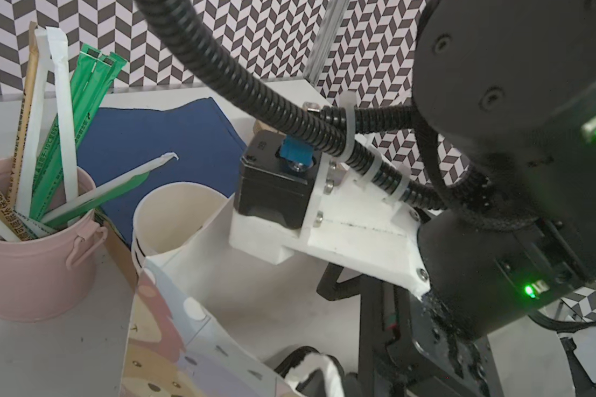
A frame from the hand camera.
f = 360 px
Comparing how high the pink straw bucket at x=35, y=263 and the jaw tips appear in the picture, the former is higher.
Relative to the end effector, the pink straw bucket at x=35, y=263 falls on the left.
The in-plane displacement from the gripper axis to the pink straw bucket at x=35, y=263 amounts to 9 inches to the left and 4 inches down.
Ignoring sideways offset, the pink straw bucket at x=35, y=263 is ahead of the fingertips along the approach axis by 7 inches.
